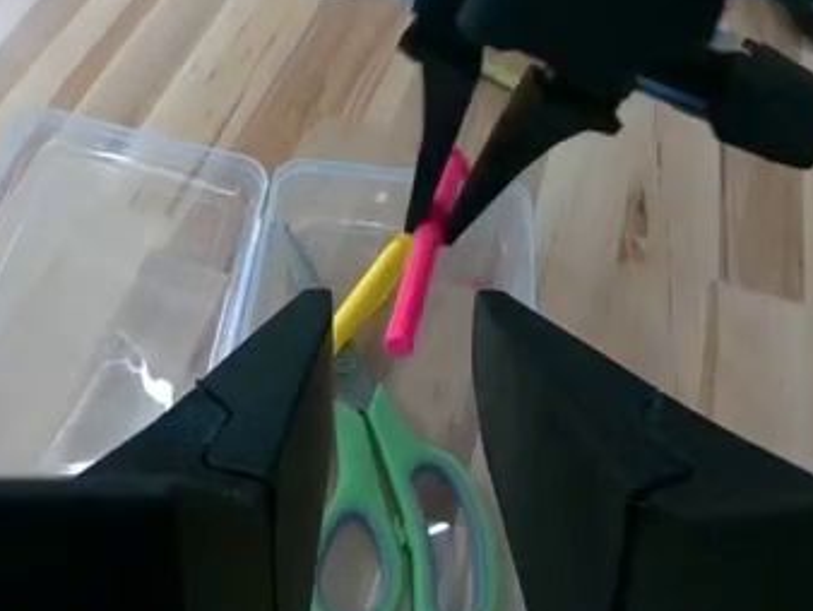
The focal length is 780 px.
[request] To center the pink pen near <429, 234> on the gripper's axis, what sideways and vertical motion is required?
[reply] 2.2 centimeters to the right; 6.0 centimeters down
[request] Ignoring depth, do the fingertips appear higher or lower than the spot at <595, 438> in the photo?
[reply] higher
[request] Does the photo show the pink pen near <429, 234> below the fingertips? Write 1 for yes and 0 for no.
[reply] 0
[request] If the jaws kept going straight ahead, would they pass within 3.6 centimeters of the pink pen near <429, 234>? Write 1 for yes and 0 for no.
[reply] 0
